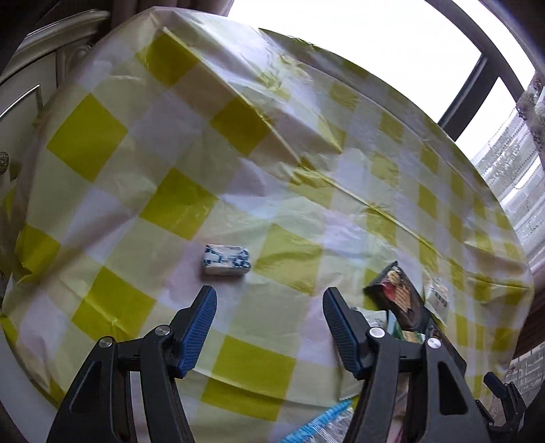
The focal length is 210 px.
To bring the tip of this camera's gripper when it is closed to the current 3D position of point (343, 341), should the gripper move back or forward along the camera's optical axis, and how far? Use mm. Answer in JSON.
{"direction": "back", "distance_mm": 50}

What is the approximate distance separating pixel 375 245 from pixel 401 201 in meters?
0.120

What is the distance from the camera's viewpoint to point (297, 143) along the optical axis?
246 mm

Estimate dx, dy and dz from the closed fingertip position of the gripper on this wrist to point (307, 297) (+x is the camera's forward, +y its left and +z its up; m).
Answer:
(0.042, -0.033, -0.018)

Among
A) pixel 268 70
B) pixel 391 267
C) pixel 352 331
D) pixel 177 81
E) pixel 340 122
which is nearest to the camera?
pixel 352 331

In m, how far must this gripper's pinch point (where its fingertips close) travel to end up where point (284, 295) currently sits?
0.041

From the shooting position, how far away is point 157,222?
163 millimetres

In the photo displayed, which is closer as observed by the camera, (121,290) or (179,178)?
(121,290)

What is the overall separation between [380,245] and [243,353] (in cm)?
20.5

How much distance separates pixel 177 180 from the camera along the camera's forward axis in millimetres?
179

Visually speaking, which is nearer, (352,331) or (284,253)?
(352,331)

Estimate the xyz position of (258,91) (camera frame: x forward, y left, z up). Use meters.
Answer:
(0.202, 0.013, 0.166)

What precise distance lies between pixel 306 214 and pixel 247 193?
6.7 cm

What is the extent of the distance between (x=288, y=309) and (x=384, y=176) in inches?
10.57

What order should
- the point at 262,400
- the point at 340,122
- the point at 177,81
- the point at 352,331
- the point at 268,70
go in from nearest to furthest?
the point at 352,331 → the point at 262,400 → the point at 177,81 → the point at 268,70 → the point at 340,122

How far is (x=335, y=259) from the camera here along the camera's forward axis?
0.204 meters

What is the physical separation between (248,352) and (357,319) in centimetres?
8.7

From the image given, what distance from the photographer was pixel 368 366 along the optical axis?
59mm

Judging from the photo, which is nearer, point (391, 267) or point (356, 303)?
point (356, 303)

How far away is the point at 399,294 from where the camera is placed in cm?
18.6

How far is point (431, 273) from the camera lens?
248mm

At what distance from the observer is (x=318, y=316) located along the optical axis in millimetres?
165

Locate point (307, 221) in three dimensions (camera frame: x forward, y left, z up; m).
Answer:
(0.218, -0.041, 0.014)

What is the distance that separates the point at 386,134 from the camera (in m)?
0.315

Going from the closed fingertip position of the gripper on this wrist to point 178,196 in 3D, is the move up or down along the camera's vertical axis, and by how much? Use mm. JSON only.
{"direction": "up", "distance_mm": 70}

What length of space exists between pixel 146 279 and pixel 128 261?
2.2 centimetres

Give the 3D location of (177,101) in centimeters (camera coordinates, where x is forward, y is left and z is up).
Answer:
(15.5, 8.6, 12.6)
